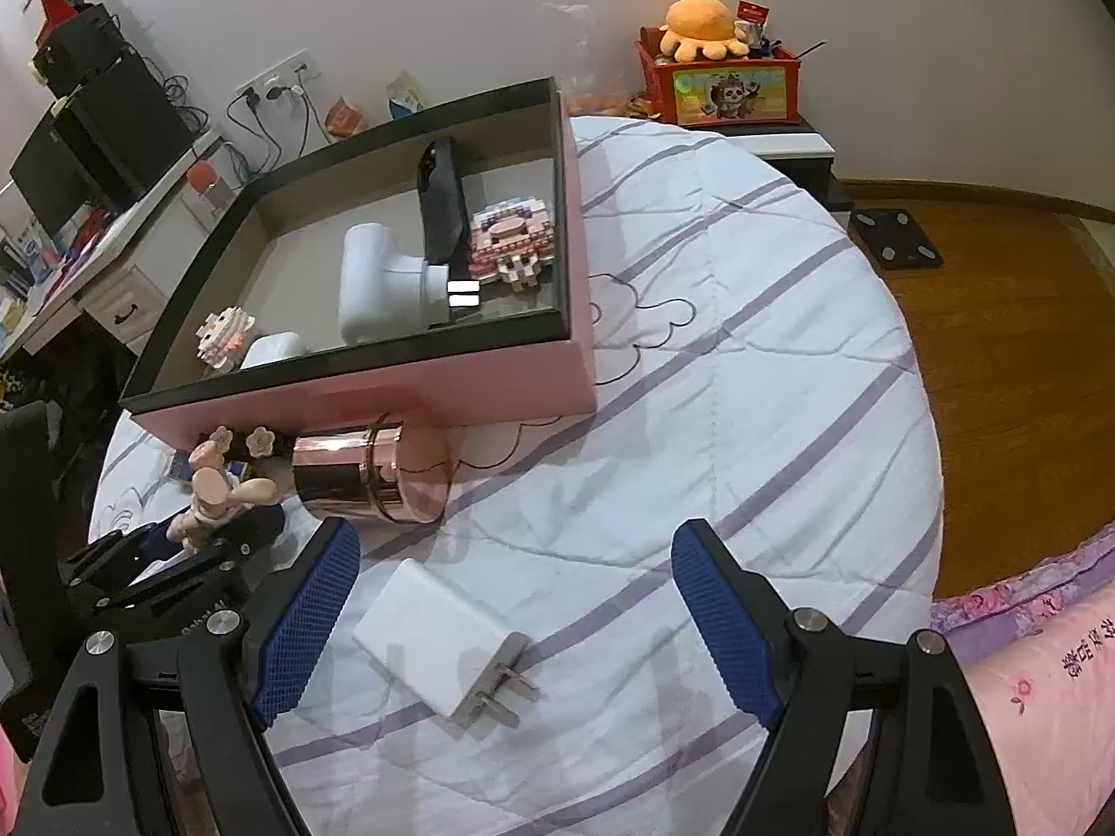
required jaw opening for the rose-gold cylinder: 3.7 cm
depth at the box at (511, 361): 16.9 cm
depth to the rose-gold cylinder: 16.3 cm
